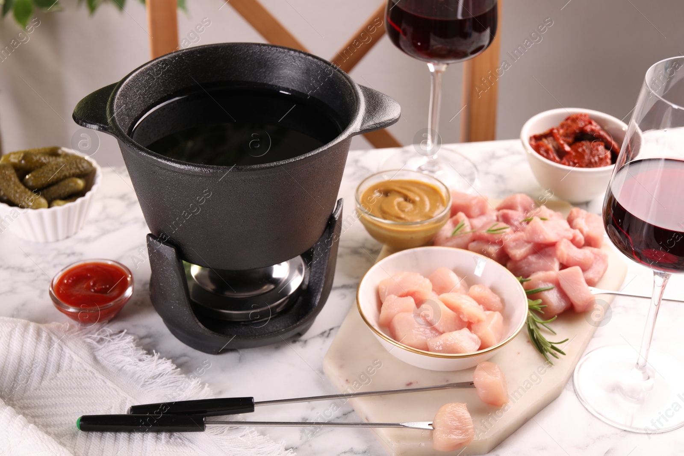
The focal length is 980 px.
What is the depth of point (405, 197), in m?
0.756
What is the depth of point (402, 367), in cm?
65.2
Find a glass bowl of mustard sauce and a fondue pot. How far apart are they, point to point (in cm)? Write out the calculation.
Glass bowl of mustard sauce: pixel (403, 207), depth ≈ 74.5 cm
Fondue pot: pixel (237, 199), depth ≈ 56.7 cm
Gap across the image ≈ 10.7 cm
Depth gap = 74.5 − 56.7 = 17.8 cm
Distance = √(gap across the image² + depth gap²) = √(10.7² + 17.8²) = 20.8 cm
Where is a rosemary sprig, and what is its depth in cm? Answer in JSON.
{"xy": [536, 328], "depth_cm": 66.8}
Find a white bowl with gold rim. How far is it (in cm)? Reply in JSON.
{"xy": [425, 268], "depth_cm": 70.2}
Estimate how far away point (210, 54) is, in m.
0.649
